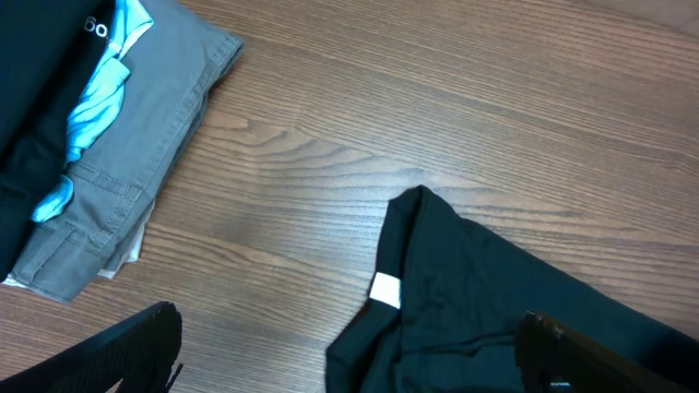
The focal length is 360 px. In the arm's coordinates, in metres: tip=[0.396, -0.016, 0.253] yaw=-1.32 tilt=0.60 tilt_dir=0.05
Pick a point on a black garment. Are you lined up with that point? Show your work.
Black garment: pixel (433, 345)
Where the gripper would land, going straight down: (313, 265)
Error right in the picture ≈ 0.120 m
Error up in the picture ≈ -0.078 m
Picture right, in the arm's axes = (cos(yaw), sin(yaw)) = (cos(-1.32), sin(-1.32)) = (0.248, -0.969)
Picture up, in the arm's axes = (-sin(yaw), cos(yaw)) = (0.969, 0.248)
Move = error right * picture right + error up * picture up = 0.120 * (0.248, -0.969) + (-0.078) * (0.969, 0.248) = (-0.046, -0.136) m
Goal = tip + move = (0.396, -0.016) + (-0.046, -0.136) = (0.350, -0.152) m
Length of the move = sqrt((-0.046)^2 + (-0.136)^2) = 0.144 m
Lined up (within 0.02 m)? 0.144 >= 0.02, so no
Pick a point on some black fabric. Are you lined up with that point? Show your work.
Black fabric: pixel (33, 158)
Where the gripper would land, going straight down: (313, 265)
Error right in the picture ≈ -0.196 m
Error up in the picture ≈ 0.076 m
Picture right, in the arm's axes = (cos(yaw), sin(yaw)) = (cos(-1.32), sin(-1.32)) = (0.248, -0.969)
Picture up, in the arm's axes = (-sin(yaw), cos(yaw)) = (0.969, 0.248)
Move = error right * picture right + error up * picture up = -0.196 * (0.248, -0.969) + 0.076 * (0.969, 0.248) = (0.025, 0.209) m
Goal = tip + move = (0.396, -0.016) + (0.025, 0.209) = (0.421, 0.193) m
Length of the move = sqrt(0.025^2 + 0.209^2) = 0.210 m
Lined up (within 0.02 m)? 0.210 >= 0.02, so no
